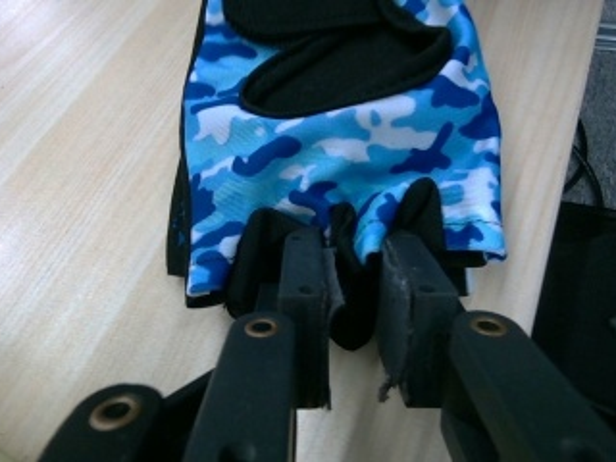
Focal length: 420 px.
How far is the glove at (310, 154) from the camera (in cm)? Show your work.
Real size ≈ 8.4 cm
Edges: (185, 154), (497, 154)
Size in pixels = 497 − 185 = 312 px
Distance from the camera = focal length × real size ÷ size in pixels = 420 × 8.4 ÷ 312 = 11.3 cm
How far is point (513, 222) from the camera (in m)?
0.12
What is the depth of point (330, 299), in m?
0.08
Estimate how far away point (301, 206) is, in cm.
10.4
